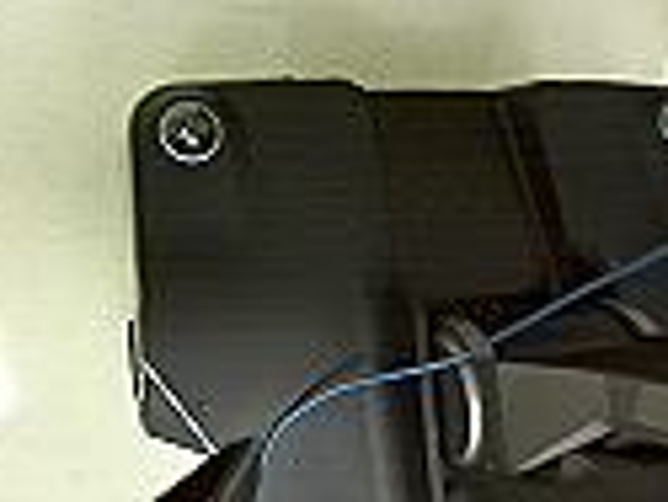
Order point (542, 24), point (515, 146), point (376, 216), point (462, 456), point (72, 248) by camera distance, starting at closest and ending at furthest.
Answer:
point (462, 456) → point (376, 216) → point (515, 146) → point (72, 248) → point (542, 24)

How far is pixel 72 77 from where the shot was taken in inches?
26.58

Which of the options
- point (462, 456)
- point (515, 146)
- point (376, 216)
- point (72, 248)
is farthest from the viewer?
point (72, 248)

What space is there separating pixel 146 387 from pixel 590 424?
1.037ft

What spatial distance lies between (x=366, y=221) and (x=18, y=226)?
495 millimetres

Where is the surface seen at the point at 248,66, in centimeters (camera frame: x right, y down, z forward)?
(-13.0, -28.1, 73.7)

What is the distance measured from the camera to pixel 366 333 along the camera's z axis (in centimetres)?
41.3

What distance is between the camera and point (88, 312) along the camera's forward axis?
65.2cm

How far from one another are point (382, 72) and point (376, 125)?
334 mm

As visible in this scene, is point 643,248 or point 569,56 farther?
point 569,56

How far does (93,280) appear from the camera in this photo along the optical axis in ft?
2.155

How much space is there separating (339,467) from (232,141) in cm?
29.2

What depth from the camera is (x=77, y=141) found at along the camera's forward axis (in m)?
0.669

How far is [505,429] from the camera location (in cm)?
33.0

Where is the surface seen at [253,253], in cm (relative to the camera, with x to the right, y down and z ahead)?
(-6.9, 0.2, 41.9)

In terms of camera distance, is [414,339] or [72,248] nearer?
[414,339]

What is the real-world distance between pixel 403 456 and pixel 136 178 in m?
0.318

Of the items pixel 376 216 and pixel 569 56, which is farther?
pixel 569 56

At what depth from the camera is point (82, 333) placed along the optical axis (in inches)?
25.47

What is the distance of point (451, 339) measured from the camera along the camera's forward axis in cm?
37.4

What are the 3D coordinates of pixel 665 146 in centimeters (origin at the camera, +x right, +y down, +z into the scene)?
(37.3, -11.8, 55.3)

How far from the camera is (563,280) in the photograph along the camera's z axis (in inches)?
19.59

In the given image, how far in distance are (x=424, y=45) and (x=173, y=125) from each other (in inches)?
21.84
